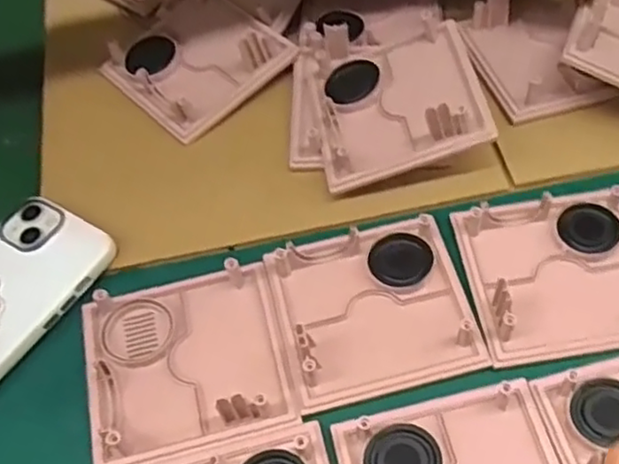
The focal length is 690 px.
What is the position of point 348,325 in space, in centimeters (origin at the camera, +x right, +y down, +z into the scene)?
(2.3, 5.4, 38.6)

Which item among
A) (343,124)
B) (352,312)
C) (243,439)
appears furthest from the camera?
(343,124)

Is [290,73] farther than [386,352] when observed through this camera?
Yes

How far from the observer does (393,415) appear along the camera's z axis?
0.34 m

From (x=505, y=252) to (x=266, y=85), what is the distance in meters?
0.21

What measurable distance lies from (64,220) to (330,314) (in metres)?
0.18

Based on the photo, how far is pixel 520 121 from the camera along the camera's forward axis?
0.46 metres

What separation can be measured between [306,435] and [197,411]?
0.201 feet

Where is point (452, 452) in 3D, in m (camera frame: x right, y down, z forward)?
(0.072, 0.111, 0.331)

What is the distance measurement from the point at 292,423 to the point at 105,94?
297 millimetres

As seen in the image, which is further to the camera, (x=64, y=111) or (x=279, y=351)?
(x=64, y=111)

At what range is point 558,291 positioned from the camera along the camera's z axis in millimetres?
385

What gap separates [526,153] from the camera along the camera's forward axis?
1.481 ft

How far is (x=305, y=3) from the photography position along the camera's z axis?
545mm

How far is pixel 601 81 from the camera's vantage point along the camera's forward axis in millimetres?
449

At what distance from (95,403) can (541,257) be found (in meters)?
0.27

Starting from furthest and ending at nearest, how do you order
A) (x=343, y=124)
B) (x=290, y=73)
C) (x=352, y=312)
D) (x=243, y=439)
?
1. (x=290, y=73)
2. (x=343, y=124)
3. (x=352, y=312)
4. (x=243, y=439)

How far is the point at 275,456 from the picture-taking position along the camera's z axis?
1.115ft

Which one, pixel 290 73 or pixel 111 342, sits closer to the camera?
pixel 111 342

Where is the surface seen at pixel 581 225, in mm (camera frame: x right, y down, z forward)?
(164, -4, 403)

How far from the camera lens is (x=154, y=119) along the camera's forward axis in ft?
1.65

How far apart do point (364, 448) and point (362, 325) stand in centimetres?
7.5

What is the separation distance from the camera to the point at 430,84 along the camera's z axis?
0.46 metres
